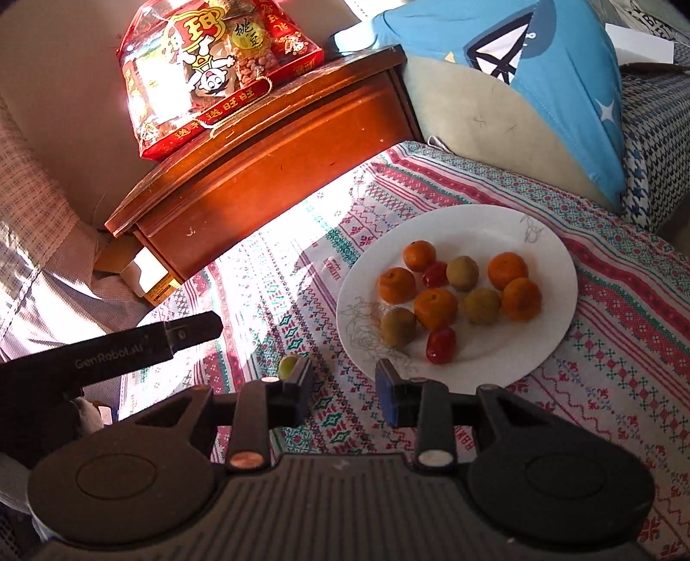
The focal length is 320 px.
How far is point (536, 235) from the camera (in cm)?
23.7
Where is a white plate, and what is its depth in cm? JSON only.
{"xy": [497, 353], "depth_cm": 19.6}
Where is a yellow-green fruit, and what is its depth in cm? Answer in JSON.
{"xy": [482, 302], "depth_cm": 20.6}
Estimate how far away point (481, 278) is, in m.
0.25
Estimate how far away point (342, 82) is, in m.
0.36
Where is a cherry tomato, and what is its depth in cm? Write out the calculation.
Location: (442, 341)
Edges: (441, 328), (441, 364)
Apparent size = 364 - 328 = 36 px
Physical size: about 2.4 cm
Distance from the camera = focal length * physical size / apparent size = 320 * 2.4 / 36 = 21.3 cm
